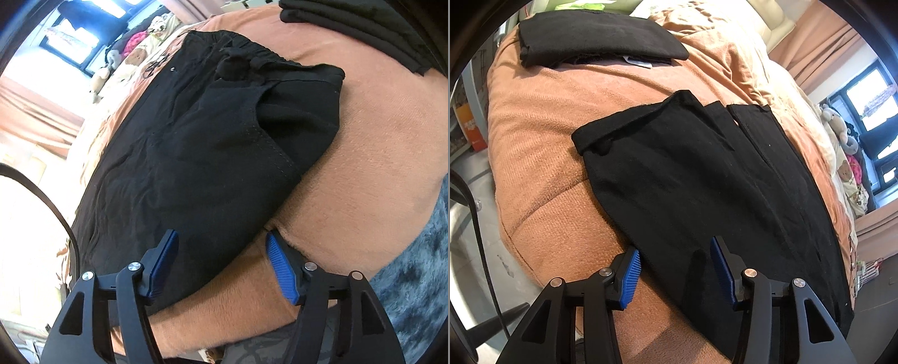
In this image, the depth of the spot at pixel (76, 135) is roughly 46.1 in.
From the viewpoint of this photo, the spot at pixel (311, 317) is 1.8 in away.
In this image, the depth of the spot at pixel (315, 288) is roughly 2.3 in.
